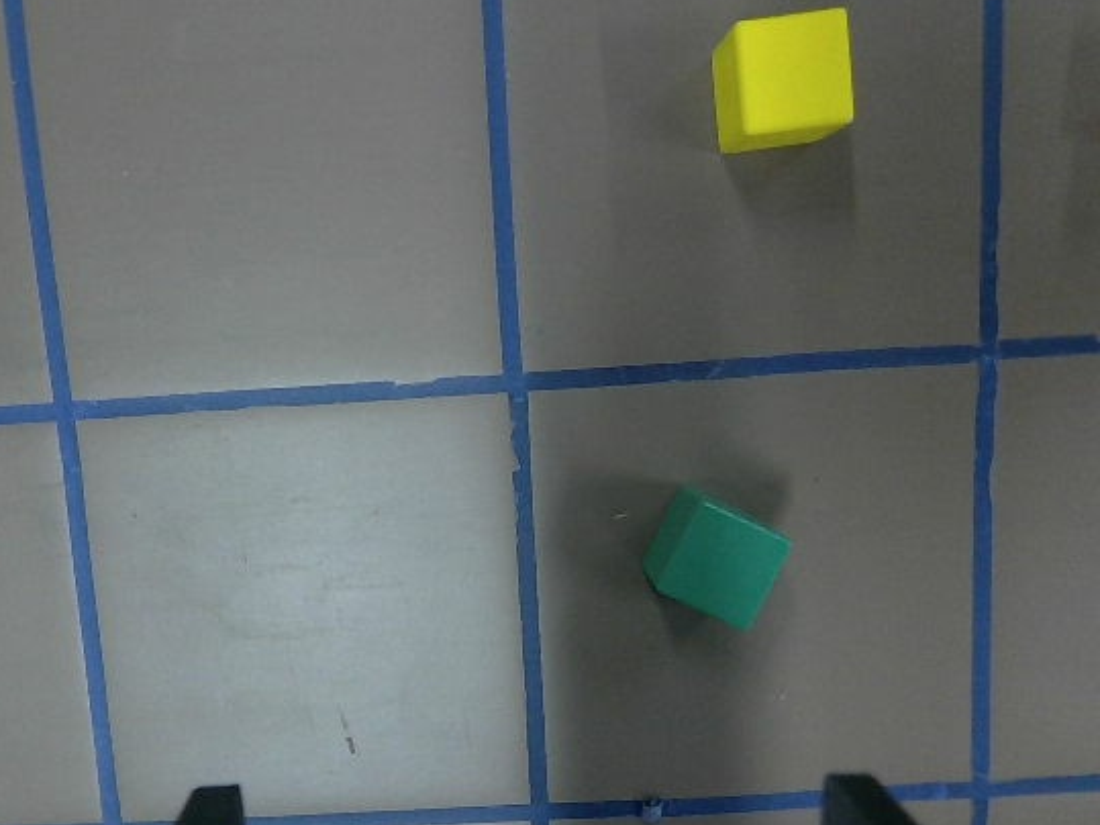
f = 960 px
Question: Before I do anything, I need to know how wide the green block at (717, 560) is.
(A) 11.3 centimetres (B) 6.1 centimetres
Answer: (B) 6.1 centimetres

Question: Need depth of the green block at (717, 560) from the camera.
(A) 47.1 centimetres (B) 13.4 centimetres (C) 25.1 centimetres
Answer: (A) 47.1 centimetres

